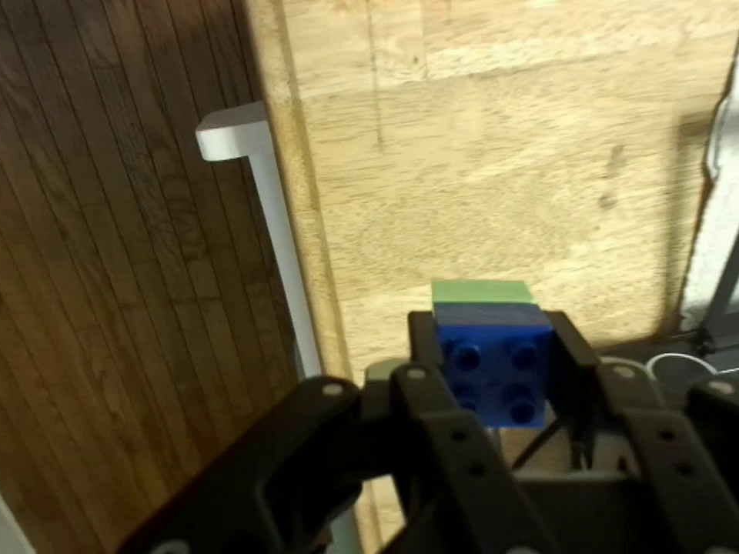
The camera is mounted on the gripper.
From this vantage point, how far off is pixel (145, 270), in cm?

About 134.5 cm from the camera.

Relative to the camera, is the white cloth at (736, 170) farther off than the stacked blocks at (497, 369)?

yes

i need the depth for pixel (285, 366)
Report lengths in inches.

Somewhere near 59.2 in.

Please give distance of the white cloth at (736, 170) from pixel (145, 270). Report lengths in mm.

Close to 1246 mm.

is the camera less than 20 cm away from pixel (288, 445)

yes

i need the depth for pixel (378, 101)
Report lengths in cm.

Depth: 31.7 cm.

